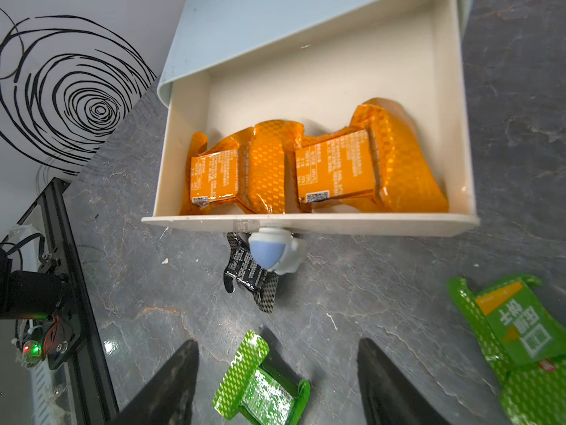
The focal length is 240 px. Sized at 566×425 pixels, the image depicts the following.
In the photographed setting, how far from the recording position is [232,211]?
0.520 ft

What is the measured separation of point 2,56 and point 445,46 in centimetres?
67.6

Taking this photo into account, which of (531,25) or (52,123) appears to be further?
(52,123)

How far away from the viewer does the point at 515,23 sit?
0.24 metres

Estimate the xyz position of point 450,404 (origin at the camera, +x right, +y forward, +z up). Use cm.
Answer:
(11.9, 17.1, -12.7)

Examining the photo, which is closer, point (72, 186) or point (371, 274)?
point (371, 274)

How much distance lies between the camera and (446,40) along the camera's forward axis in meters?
0.11

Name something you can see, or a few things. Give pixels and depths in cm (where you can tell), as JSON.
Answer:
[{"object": "knob", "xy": [271, 250], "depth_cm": 11.5}, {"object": "drawer", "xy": [350, 224]}]

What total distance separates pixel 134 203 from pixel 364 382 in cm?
42.4

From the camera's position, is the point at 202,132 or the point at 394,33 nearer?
the point at 394,33

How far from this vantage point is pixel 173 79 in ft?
0.47

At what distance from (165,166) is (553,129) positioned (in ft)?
1.01

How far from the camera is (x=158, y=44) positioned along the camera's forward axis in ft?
1.79

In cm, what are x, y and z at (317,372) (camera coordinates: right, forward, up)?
(3.0, 21.0, -13.0)

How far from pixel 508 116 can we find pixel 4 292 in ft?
2.00

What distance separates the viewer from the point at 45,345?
33.7 cm

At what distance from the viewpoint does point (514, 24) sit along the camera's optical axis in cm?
24.3

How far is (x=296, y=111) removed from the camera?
164 mm
